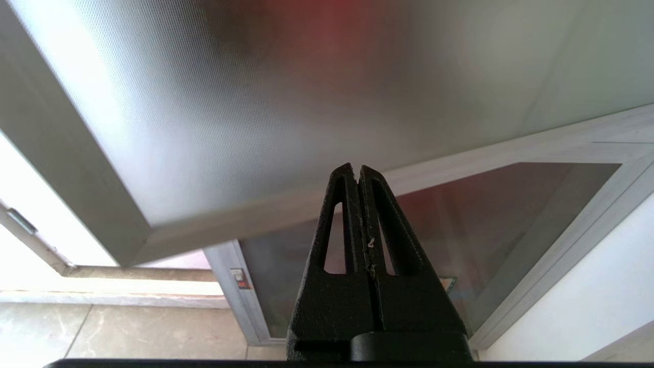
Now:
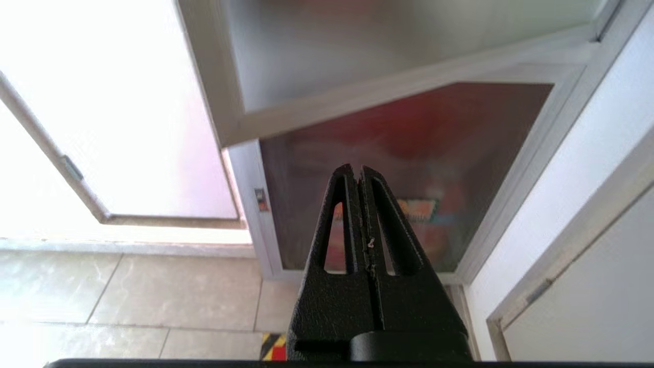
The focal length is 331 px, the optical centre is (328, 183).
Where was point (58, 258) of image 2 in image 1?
[16, 312]
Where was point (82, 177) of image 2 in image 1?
[35, 230]
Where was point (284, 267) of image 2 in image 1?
[271, 335]
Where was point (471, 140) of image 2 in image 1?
[503, 221]
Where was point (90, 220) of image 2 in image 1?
[49, 272]
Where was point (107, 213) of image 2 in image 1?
[70, 264]
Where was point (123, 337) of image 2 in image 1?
out of view
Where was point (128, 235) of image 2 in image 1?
[96, 287]
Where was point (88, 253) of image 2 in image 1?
[52, 305]
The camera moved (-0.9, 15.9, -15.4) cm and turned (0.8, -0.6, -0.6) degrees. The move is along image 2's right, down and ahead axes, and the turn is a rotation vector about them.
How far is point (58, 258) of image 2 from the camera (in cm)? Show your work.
Match in image 1: (16, 312)
Lens distortion: small
Without the rotation = (16, 312) rotated by (-0.8, 0.6, 0.6) degrees = (19, 313)
Shift in y = 313 − 258 = 55 px
Pixels from centre = 313 − 183 = 130 px
Depth = (focal length × move down − pixels from centre × move ahead) / shift = (331 × 15.9 − 130 × (-15.4)) / 55 = (5262.9 − (-2002)) / 55 = 7264.9 / 55 = 132.1 cm
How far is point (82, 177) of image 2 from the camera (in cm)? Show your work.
Match in image 1: (35, 230)
Lens distortion: small
Without the rotation = (35, 230) rotated by (-0.8, 0.6, 0.6) degrees = (40, 231)
Shift in y = 231 − 177 = 54 px
Pixels from centre = 231 − 183 = 48 px
Depth = (focal length × move down − pixels from centre × move ahead) / shift = (331 × 15.9 − 48 × (-15.4)) / 54 = (5262.9 − (-739.2)) / 54 = 6002.1 / 54 = 111.2 cm
